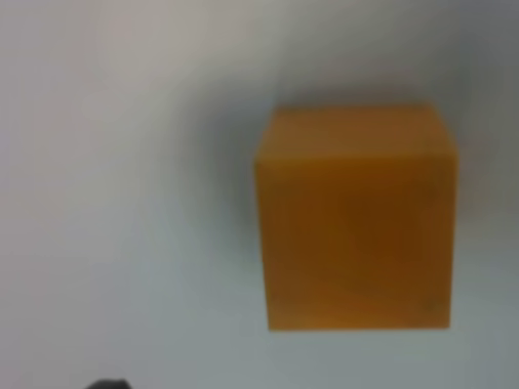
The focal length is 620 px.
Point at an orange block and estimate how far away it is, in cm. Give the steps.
Location: (354, 219)
Edges: (258, 218), (455, 215)
Size in pixels = √((455 - 258)² + (218 - 215)²) = 197 px
Actual size ≈ 3.8 cm
Distance from the camera = focal length × actual size / size in pixels = 620 × 3.8 / 197 = 12.0 cm
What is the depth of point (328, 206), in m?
0.12
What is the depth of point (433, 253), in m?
0.12
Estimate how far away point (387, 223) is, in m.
0.12
